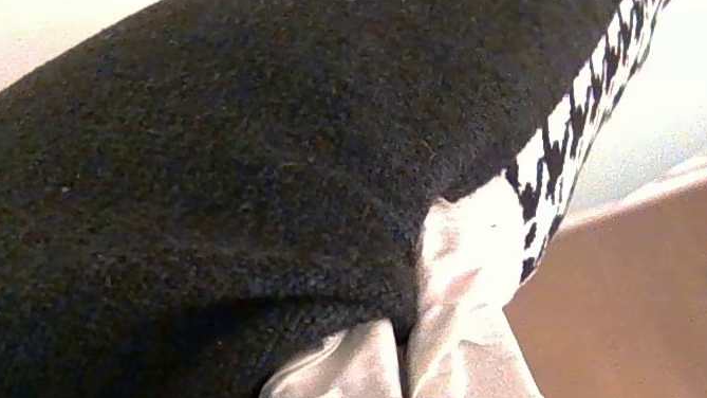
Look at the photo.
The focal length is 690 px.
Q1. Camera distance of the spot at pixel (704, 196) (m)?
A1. 1.889 m

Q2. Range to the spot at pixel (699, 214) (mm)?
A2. 1858 mm

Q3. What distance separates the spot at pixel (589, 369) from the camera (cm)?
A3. 144.6 cm

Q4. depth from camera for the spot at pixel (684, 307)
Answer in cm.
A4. 166.4 cm

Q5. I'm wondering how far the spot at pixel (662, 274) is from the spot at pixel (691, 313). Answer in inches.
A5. 4.4 in

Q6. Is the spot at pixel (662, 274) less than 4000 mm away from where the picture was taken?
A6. Yep

